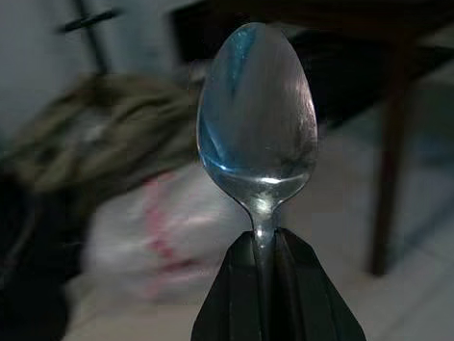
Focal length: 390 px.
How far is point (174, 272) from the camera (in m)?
1.025
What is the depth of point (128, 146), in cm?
104.4
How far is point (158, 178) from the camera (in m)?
1.077
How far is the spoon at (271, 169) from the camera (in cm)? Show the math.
Physical span ≈ 3.4 cm
Edges: (215, 182), (314, 160)
Span in the image = √((314 − 215)² + (182 − 160)²) = 101 px
Depth = focal length × physical span ÷ span in the image = 390 × 3.4 ÷ 101 = 13.1 cm
